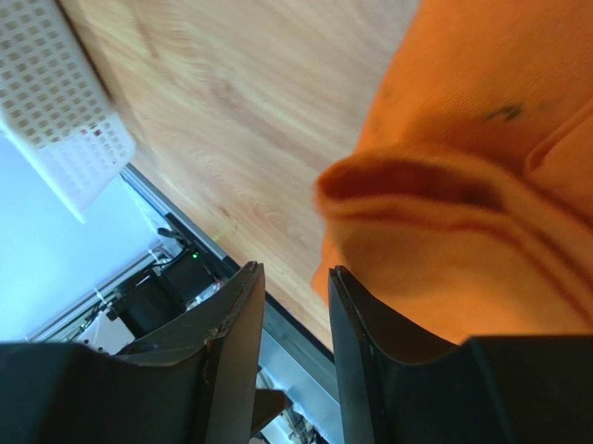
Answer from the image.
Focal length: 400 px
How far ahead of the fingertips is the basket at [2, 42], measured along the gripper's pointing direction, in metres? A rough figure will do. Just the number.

0.25

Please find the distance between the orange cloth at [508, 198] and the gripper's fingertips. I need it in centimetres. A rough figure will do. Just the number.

8

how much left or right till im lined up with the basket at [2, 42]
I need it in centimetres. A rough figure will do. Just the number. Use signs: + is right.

-25

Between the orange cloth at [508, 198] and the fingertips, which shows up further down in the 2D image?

the fingertips

